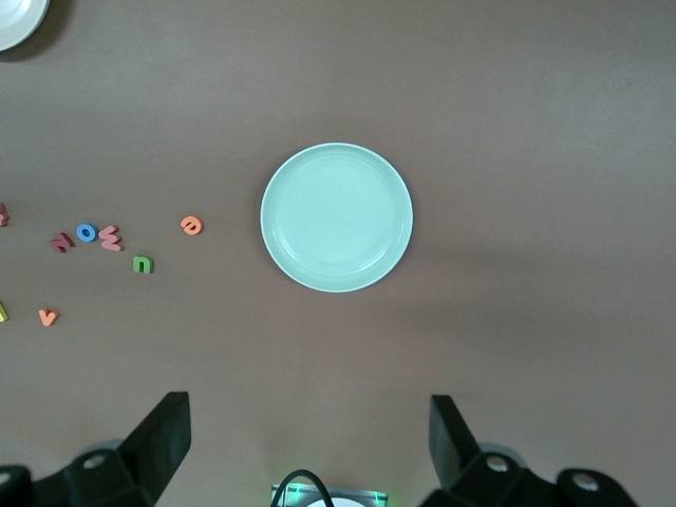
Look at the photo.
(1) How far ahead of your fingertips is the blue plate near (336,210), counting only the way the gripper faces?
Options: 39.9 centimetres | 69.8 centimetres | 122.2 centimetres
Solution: 39.9 centimetres
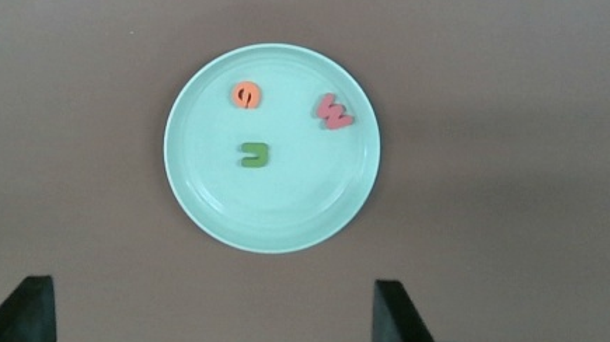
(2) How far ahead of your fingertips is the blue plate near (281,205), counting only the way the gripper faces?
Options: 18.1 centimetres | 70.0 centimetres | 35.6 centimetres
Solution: 35.6 centimetres
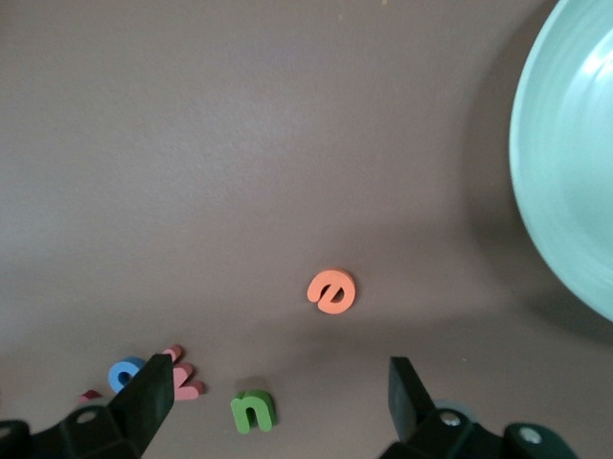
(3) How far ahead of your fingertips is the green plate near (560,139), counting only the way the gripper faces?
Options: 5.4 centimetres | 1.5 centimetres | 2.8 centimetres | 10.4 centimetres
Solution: 2.8 centimetres
